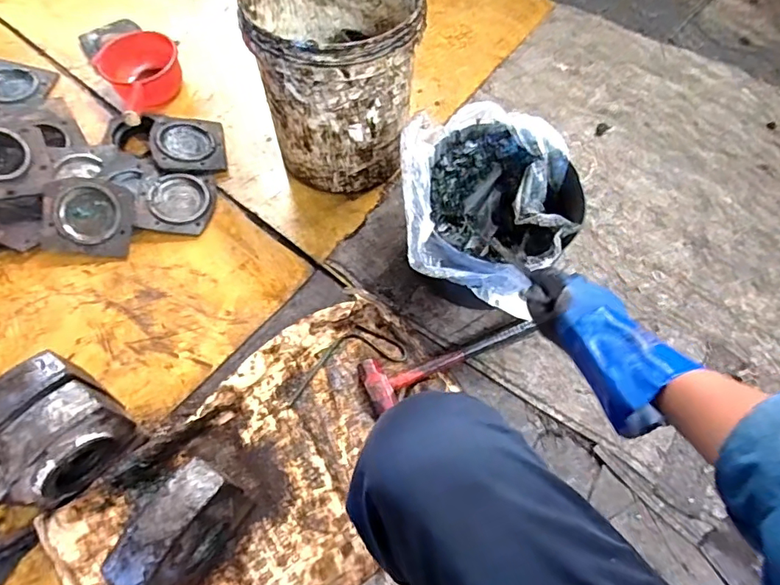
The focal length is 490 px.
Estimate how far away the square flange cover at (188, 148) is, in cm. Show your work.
Opposite edges: (149, 146), (225, 146)
Physical size: about 15.6 cm
Size in pixels = 225 - 149 = 76 px
Depth = focal length * physical size / size in pixels = 490 * 15.6 / 76 = 100.6 cm
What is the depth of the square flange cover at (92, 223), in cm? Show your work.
Opposite edges: (42, 218), (133, 218)
Physical size: about 17.0 cm
Size in pixels = 133 - 42 = 91 px
Depth = focal length * physical size / size in pixels = 490 * 17.0 / 91 = 91.5 cm
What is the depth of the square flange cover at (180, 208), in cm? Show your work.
Opposite edges: (134, 205), (215, 205)
Physical size: about 15.6 cm
Size in pixels = 215 - 134 = 81 px
Depth = focal length * physical size / size in pixels = 490 * 15.6 / 81 = 94.4 cm
